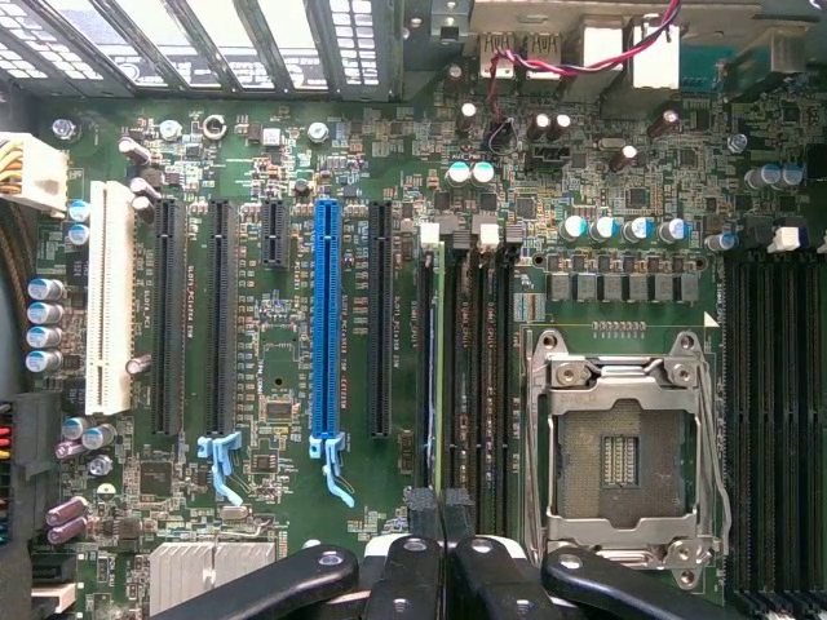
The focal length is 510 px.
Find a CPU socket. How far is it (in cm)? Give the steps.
Location: (620, 452)
Opposite edges: (525, 457), (718, 461)
Span in the image = √((718 - 525)² + (461 - 457)²) = 193 px
True span ≈ 7.9 cm
Depth = focal length × true span / span in the image = 510 × 7.9 / 193 = 20.9 cm
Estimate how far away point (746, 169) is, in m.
0.210
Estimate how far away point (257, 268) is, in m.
0.203
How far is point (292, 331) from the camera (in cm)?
20.3
